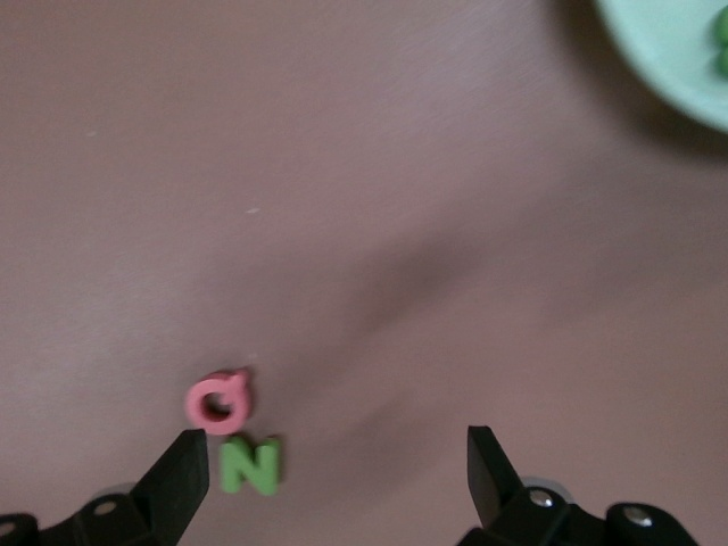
> The pink letter near 225,383, relative to the gripper: left side or right side?
left
> The green plate near 666,39, relative to the gripper: left side or right side?
right
> How far must the end effector move forward until its tips are level with the green plate near 666,39? No need to be exact.
around 5cm
